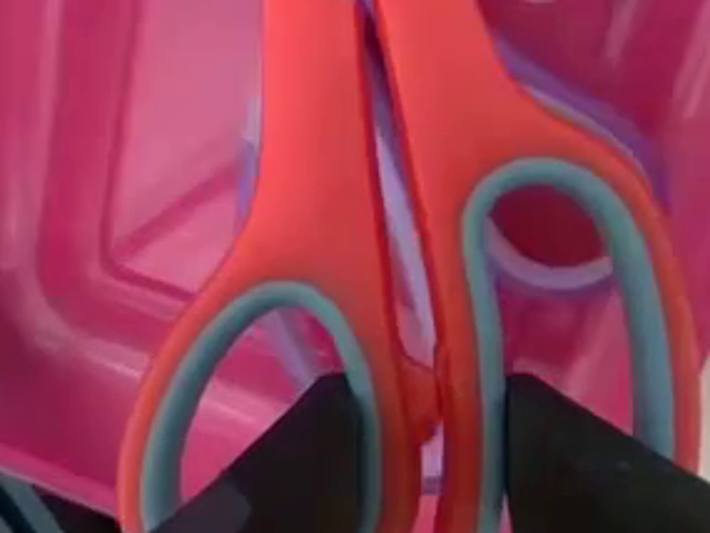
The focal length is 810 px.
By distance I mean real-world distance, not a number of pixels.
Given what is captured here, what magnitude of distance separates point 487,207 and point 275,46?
36mm

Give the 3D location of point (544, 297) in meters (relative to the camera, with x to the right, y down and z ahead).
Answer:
(0.032, 0.005, 0.138)

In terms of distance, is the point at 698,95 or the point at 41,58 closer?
the point at 698,95

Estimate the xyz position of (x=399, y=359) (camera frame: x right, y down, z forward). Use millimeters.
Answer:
(6, 12, 100)

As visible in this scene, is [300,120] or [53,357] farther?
[53,357]

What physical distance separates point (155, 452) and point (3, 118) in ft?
0.29

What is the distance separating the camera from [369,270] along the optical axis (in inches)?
3.97

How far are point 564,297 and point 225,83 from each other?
7.4cm

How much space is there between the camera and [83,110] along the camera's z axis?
0.16m

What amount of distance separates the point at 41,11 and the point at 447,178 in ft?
0.33

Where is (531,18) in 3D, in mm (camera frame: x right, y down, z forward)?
(30, -42, 138)

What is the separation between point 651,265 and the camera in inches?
3.80

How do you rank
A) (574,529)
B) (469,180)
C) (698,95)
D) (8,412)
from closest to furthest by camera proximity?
(574,529), (469,180), (698,95), (8,412)

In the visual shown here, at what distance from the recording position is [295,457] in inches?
3.14

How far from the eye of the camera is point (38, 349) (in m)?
0.17

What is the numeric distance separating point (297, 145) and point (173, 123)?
6.2 cm

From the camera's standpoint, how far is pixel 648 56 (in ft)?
0.44

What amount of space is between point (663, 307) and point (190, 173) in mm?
98

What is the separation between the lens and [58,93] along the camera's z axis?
16.2cm

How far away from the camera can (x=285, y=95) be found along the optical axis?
0.11 metres

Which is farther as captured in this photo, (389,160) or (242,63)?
(242,63)

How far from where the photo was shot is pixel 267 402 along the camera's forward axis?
16.4 cm

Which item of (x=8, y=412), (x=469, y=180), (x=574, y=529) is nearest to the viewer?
(x=574, y=529)
